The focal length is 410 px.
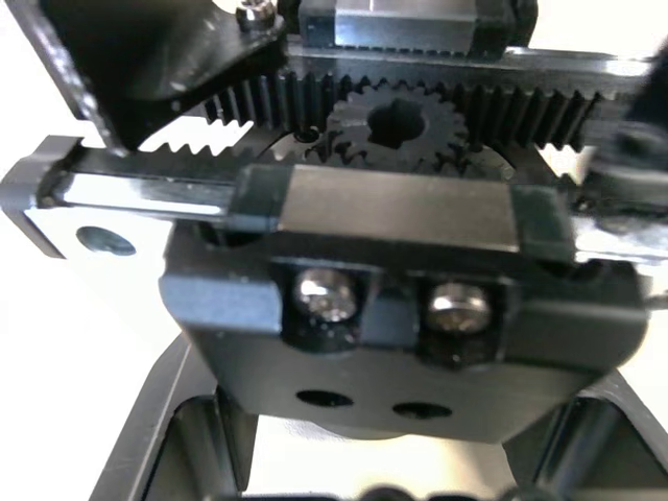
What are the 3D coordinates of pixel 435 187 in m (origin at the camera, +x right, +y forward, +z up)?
(0.016, 0.062, 0.009)

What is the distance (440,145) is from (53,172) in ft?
0.19

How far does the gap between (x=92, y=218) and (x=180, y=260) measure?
14mm

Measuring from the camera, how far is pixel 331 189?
0.207 feet

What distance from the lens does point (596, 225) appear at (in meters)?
0.07

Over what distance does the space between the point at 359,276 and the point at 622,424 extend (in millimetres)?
50

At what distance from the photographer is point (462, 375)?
61mm

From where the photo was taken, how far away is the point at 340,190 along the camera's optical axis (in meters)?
0.06

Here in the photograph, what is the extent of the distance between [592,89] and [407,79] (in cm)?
3.2

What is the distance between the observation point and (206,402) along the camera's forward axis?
6.4 centimetres

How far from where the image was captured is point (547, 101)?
6.7cm

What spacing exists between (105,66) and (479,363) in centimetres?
7.7

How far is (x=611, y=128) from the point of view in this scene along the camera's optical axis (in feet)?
0.22

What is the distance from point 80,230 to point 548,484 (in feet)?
0.29

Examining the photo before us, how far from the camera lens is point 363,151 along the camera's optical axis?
0.06 metres

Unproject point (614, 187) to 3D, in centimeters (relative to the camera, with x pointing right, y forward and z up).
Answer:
(4.8, 6.8, 1.0)

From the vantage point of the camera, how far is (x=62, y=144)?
0.210ft

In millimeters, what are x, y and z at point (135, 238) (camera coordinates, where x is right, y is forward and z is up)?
(-30, 63, 1)
